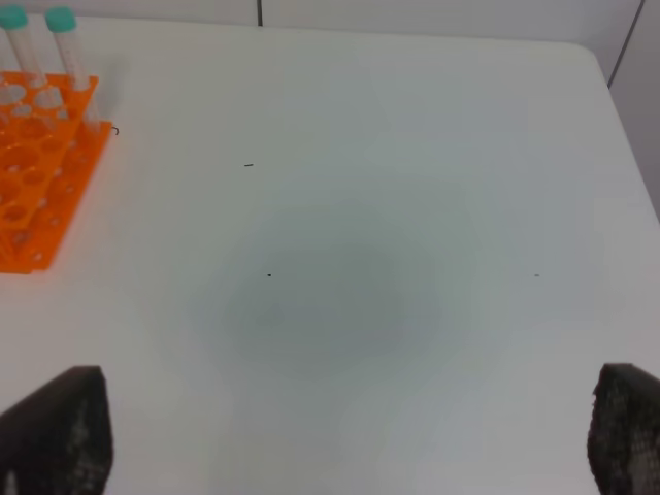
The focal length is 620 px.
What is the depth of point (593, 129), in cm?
60.4
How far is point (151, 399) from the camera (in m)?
0.402
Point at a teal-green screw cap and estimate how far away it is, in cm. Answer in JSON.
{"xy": [60, 20], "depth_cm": 48.1}
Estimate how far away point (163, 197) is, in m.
0.525
